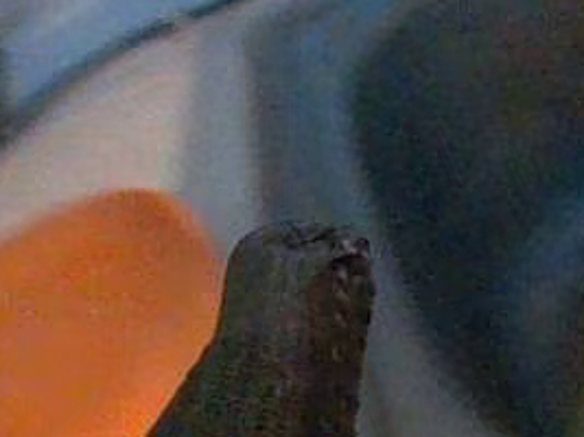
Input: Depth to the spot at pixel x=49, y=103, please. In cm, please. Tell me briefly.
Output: 48.4 centimeters, roughly.
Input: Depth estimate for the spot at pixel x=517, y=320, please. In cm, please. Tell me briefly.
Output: It's 39.8 centimeters away.
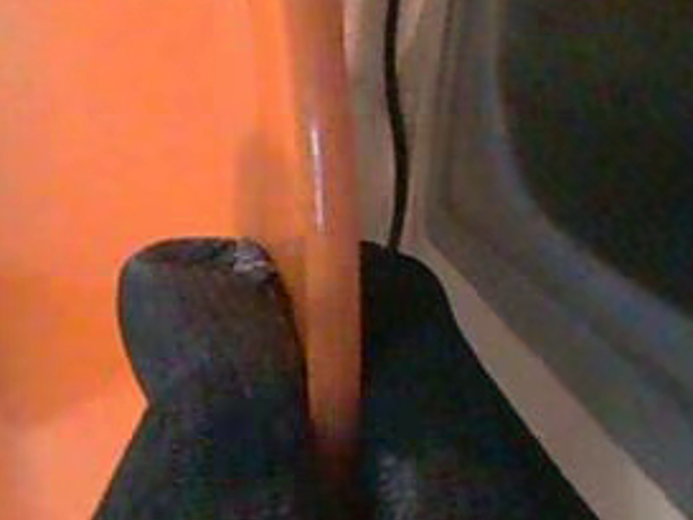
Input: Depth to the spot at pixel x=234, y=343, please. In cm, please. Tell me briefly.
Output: 7.6 centimeters, roughly.
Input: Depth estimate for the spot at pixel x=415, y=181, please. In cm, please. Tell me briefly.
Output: It's 49.1 centimeters away.
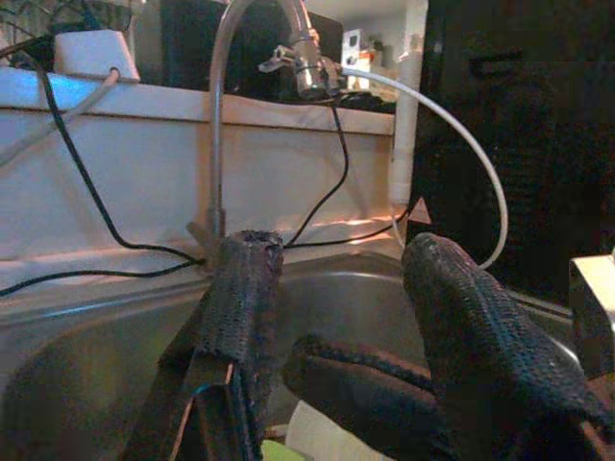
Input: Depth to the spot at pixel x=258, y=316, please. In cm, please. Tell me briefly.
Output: 7.1 centimeters, roughly.
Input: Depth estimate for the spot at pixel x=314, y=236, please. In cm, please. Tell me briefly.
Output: It's 68.5 centimeters away.
